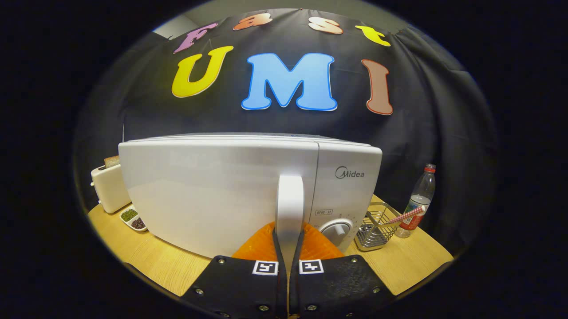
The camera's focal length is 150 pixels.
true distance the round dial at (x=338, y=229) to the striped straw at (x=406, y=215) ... 0.170 m
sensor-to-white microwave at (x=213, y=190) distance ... 0.120 m
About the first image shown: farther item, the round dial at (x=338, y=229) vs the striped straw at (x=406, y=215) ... the striped straw
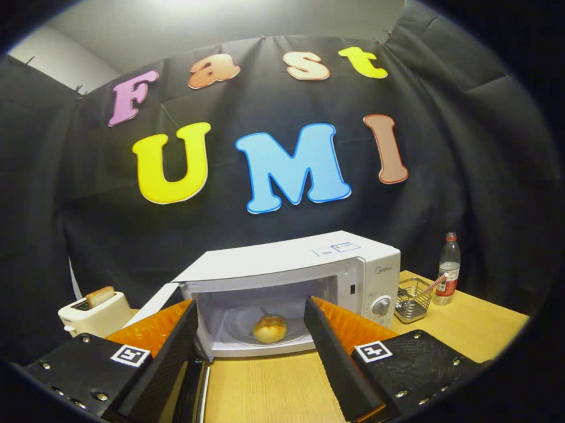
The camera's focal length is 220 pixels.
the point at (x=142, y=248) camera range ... 0.606 m
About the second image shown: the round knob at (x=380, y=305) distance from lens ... 0.311 m
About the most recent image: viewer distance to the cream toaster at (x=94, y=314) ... 0.267 m
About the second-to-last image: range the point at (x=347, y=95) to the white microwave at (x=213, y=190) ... 0.520 m
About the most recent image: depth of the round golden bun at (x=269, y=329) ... 0.370 m
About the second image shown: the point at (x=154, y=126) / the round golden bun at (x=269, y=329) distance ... 0.838 m
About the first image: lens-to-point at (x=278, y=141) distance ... 0.114 m
